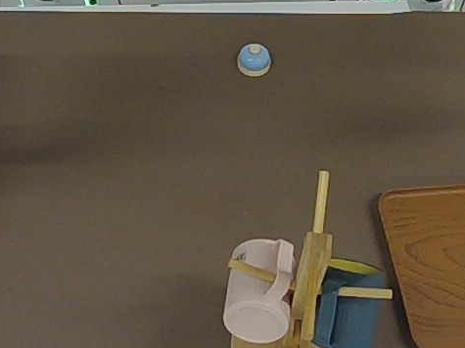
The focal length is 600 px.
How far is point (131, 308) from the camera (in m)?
0.88
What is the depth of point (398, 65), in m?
1.17
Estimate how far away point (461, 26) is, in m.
1.23
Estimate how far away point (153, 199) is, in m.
0.99
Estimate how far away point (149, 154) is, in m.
1.04
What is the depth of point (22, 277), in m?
0.91
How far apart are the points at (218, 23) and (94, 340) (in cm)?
65.4
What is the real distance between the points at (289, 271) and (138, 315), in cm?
30.3
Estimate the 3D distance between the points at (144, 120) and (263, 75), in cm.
24.2
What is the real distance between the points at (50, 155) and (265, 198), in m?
0.38
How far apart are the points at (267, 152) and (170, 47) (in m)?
0.31
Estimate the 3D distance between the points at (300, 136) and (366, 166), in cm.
12.7
